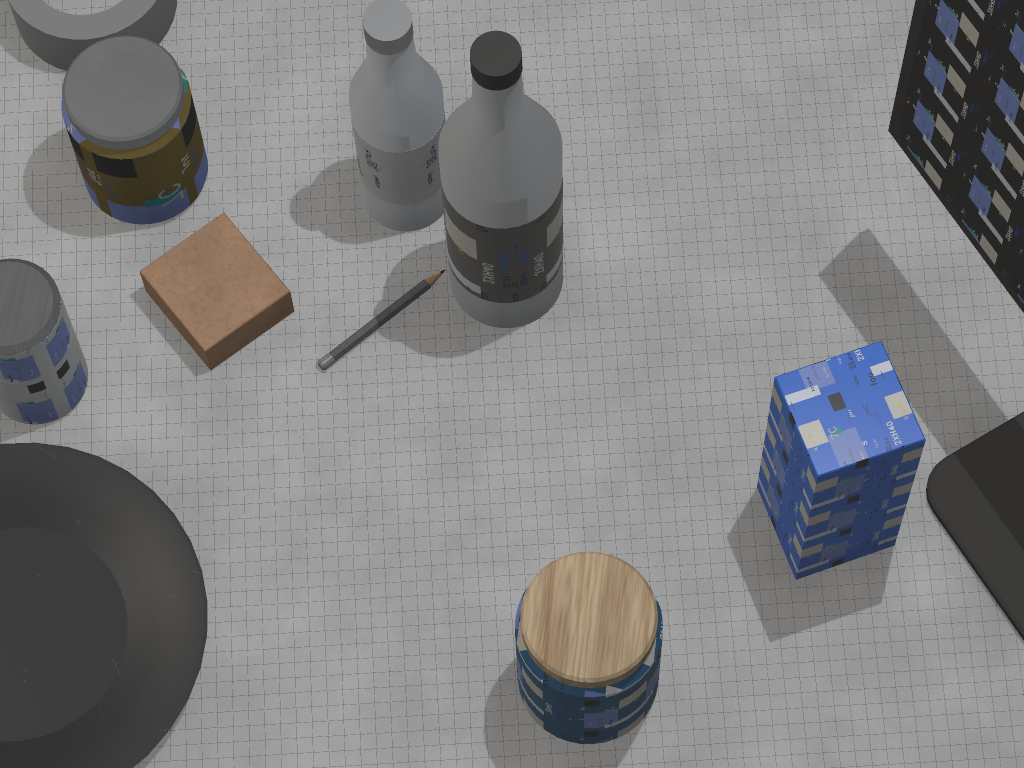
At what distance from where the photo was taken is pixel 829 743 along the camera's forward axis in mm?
1834

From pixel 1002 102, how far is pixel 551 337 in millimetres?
399

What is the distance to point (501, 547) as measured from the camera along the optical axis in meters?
1.889

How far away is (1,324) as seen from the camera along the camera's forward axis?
1.824 meters

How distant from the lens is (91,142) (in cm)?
189.2

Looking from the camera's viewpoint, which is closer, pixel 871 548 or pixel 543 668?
pixel 543 668

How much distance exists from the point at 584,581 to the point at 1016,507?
0.314 metres

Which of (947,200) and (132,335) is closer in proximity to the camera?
(947,200)

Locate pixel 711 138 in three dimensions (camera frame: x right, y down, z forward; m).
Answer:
(0.136, -0.167, 2.003)

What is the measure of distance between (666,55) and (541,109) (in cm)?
27.0

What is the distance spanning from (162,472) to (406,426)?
0.162 meters

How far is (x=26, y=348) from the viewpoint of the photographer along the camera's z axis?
71.68 inches

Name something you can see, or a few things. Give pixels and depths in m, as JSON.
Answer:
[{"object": "box", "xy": [838, 459], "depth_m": 1.713}]

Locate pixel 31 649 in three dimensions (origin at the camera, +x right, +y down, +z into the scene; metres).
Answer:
(-0.305, 0.168, 1.864)

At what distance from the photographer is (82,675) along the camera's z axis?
1.857 meters

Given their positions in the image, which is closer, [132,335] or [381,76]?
[381,76]

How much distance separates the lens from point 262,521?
6.232 feet

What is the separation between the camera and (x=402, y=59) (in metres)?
1.799
